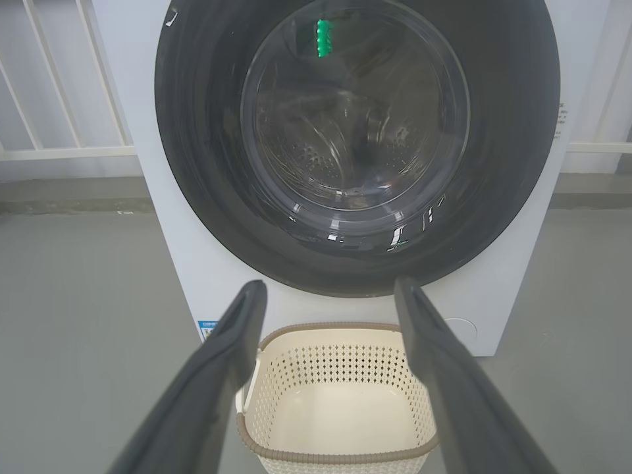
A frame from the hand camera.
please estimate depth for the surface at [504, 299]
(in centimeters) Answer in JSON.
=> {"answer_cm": 52.3}
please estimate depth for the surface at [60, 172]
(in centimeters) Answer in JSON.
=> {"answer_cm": 124.8}
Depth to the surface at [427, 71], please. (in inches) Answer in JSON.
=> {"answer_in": 14.4}
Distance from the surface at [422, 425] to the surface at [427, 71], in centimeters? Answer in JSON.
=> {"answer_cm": 49.8}
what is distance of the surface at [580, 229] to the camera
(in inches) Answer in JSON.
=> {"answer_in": 39.9}
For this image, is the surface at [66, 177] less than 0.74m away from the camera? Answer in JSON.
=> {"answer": false}
